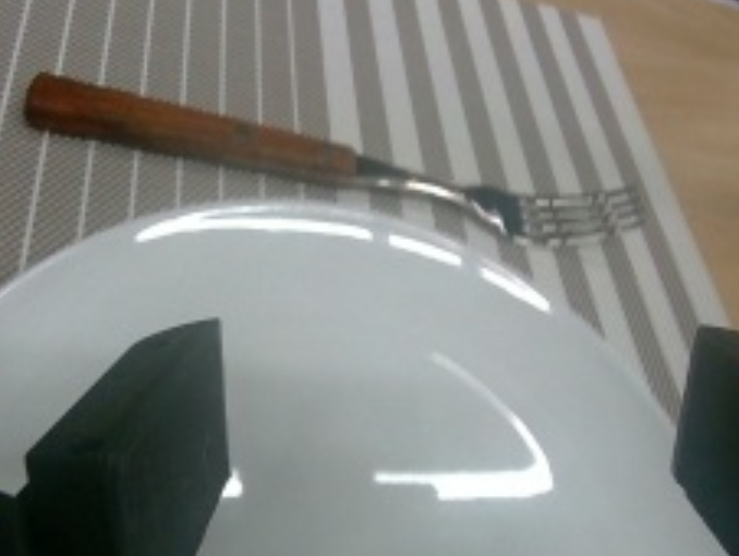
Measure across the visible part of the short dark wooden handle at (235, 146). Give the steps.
Real size: about 9.7 cm
Opposite edges: (26, 97), (351, 174)
Apparent size = sqrt((351 - 26)^2 + (174 - 97)^2) = 334 px
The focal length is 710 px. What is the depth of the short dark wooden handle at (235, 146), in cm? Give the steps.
Distance from the camera = focal length * real size / apparent size = 710 * 9.7 / 334 = 20.6 cm
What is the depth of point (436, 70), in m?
0.287
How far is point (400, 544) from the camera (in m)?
0.175
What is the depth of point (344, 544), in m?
0.171
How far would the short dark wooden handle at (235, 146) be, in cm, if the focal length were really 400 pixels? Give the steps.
Distance from the camera = focal length * real size / apparent size = 400 * 9.7 / 334 = 11.6 cm
